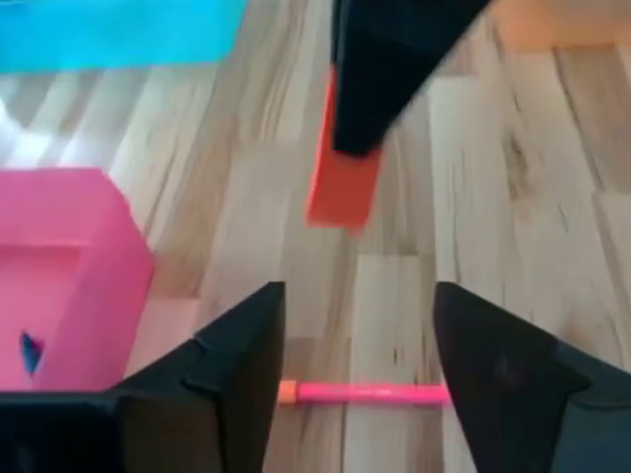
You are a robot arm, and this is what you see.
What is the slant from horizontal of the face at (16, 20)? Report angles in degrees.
89 degrees
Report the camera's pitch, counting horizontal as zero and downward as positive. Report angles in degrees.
58 degrees
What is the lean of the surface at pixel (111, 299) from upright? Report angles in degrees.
7 degrees
